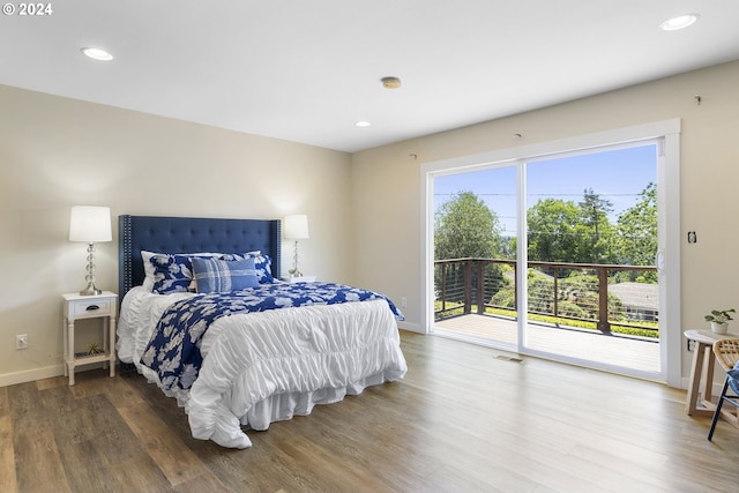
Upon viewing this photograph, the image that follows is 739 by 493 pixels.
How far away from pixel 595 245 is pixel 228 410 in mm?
3423

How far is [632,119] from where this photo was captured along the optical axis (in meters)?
3.37

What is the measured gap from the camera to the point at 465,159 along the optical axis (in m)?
4.57

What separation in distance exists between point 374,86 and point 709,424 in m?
3.37

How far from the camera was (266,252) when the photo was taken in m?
4.86

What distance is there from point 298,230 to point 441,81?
2.49m

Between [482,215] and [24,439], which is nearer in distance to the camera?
[24,439]

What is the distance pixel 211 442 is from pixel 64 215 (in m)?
2.60

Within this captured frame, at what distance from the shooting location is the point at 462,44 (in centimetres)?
264

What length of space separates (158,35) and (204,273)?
1907mm

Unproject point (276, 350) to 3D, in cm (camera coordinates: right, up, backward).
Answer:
(-61, -68, -259)

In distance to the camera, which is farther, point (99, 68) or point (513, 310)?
point (513, 310)

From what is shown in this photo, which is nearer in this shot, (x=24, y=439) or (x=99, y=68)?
(x=24, y=439)

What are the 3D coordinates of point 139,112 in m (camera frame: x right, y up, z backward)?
(-2.30, 1.34, -3.97)

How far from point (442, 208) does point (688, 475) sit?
11.5ft

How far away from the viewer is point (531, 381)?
3.34m

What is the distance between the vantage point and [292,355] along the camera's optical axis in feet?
8.76

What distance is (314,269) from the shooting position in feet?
18.0

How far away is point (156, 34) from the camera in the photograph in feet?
8.13

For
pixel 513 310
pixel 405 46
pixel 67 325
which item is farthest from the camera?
pixel 513 310

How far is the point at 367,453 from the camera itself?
2221mm

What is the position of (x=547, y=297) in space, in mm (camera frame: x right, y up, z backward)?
(1853, -528, -4133)

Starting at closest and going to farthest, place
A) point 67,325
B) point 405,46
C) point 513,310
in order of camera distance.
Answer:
point 405,46 < point 67,325 < point 513,310
